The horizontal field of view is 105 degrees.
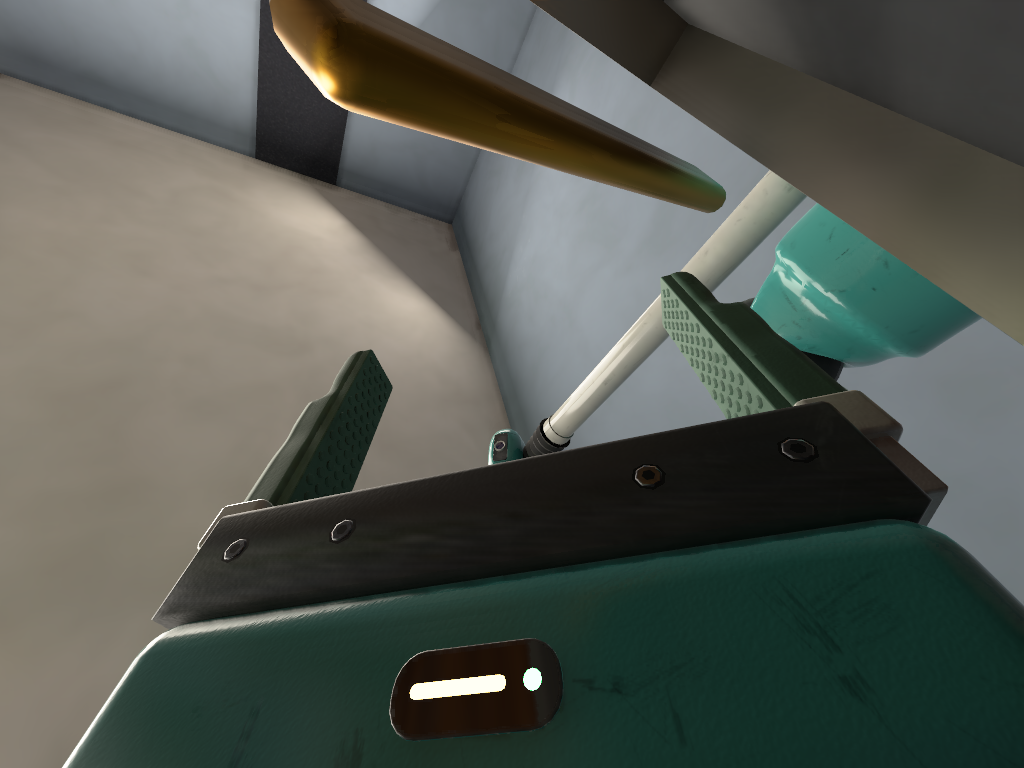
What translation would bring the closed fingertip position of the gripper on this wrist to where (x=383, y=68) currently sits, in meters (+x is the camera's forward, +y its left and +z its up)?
(-0.122, 0.011, 0.006)

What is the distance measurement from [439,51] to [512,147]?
0.011m

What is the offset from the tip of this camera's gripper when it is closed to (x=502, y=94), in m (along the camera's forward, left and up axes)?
(-0.113, 0.002, 0.010)

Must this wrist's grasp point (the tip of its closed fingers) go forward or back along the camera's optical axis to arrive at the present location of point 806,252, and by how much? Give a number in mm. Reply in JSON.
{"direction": "forward", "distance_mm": 164}

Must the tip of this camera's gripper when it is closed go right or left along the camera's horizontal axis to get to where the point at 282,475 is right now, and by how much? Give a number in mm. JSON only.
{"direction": "left", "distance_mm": 61}

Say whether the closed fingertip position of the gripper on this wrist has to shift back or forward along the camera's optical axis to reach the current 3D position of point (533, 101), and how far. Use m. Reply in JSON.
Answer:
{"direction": "back", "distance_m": 0.109}

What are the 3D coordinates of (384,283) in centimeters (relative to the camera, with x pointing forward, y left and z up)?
(276.4, 90.0, 71.0)

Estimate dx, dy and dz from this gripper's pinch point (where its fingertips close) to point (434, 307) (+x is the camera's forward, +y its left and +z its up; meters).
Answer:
(2.698, 0.565, 0.539)

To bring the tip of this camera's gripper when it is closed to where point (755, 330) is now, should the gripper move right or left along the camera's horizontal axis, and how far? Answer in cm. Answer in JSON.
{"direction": "right", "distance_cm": 6.1}

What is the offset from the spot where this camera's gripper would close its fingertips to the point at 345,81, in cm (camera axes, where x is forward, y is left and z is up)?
(-12.3, 1.3, 0.4)

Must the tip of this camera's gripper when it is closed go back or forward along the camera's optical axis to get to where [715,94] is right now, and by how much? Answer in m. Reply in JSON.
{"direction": "back", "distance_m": 0.070}

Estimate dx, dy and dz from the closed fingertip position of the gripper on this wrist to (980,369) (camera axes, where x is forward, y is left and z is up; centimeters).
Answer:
(65.2, -96.1, 1.1)

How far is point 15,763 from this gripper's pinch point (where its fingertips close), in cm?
170.3

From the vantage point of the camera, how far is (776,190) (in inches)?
17.29

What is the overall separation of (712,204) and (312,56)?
8.1cm

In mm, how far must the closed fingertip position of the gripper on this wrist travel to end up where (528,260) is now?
2429

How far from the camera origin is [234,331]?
1.968m

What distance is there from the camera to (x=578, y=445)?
6.076 feet

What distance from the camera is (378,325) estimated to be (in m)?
2.465
